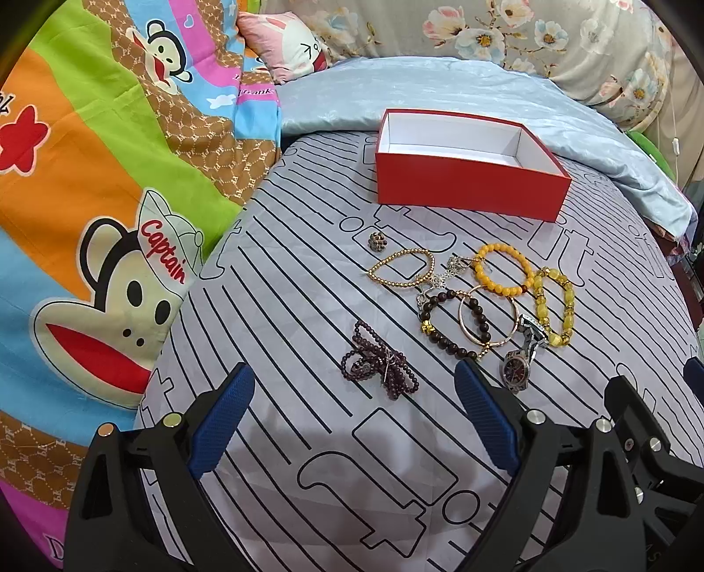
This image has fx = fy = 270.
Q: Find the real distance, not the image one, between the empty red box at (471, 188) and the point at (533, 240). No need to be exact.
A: about 9 cm
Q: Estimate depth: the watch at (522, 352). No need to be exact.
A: about 16 cm
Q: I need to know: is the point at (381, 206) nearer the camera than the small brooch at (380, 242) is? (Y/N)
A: N
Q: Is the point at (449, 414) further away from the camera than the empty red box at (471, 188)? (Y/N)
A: N
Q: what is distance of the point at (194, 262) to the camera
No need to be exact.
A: about 29 cm
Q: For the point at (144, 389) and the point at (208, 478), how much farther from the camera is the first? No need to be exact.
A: about 5 cm
